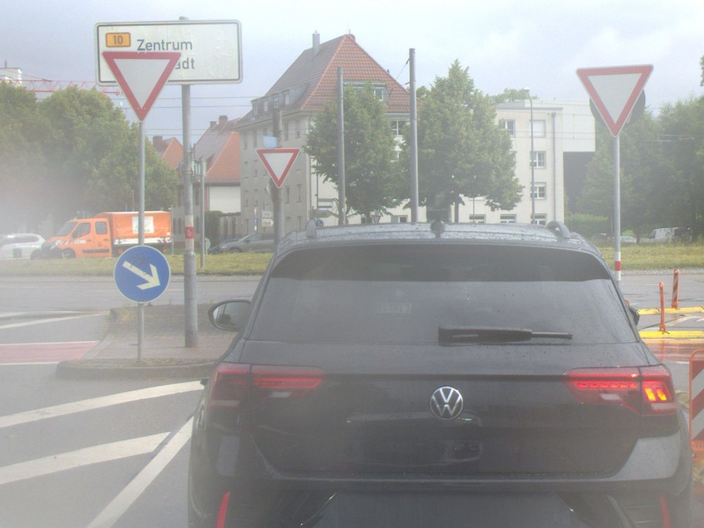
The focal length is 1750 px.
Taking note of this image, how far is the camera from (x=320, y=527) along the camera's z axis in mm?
5679

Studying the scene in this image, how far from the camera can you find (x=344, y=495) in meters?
5.74

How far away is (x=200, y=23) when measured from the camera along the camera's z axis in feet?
73.3

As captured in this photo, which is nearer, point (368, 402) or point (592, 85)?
point (368, 402)

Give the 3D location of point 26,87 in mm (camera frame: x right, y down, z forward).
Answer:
(-4053, -2191, 21901)

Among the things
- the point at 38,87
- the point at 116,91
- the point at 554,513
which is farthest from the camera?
the point at 38,87

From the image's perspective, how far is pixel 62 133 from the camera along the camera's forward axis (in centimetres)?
2220

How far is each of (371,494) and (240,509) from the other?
0.42 metres

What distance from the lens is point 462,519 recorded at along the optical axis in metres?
5.56

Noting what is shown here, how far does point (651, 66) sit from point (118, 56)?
18.1 ft

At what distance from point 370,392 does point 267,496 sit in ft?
1.55

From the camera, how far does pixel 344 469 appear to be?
5708mm

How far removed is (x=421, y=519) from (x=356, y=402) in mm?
428

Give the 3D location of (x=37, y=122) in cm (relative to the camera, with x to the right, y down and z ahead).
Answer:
(-396, -177, 2209)

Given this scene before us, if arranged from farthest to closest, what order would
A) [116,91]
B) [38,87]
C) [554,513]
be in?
[38,87], [116,91], [554,513]

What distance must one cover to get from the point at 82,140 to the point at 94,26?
4.70 ft

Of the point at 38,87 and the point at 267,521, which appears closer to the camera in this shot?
the point at 267,521

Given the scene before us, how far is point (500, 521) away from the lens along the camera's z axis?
563 centimetres

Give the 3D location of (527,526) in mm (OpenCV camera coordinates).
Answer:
(561, 833, 5578)

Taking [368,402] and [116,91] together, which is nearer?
[368,402]

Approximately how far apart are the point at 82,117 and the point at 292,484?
1701 cm

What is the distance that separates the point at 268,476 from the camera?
5738 millimetres

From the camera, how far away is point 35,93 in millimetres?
21946
